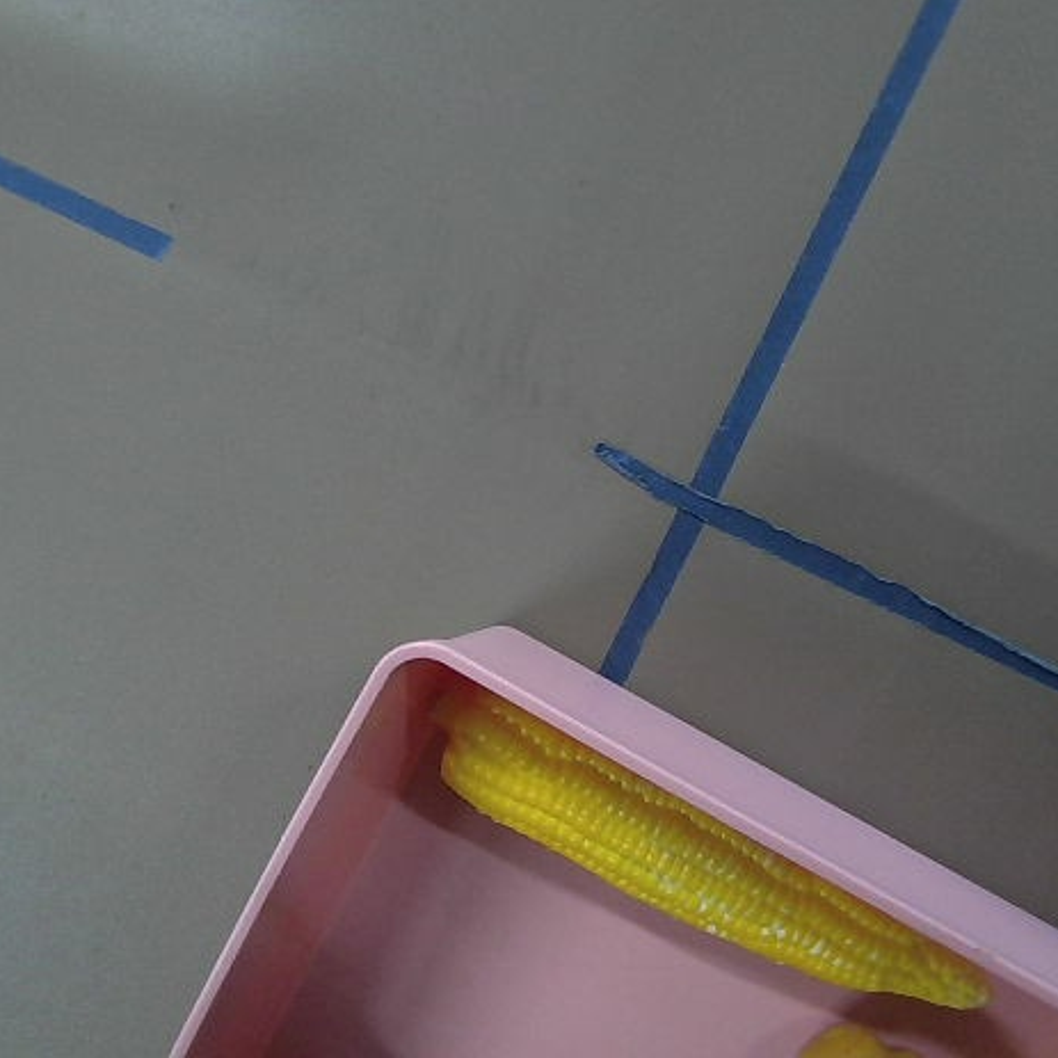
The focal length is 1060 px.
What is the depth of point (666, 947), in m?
0.357
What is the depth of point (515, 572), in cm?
36.2
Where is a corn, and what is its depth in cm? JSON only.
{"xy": [519, 771], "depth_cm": 31.5}
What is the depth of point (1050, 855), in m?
0.342
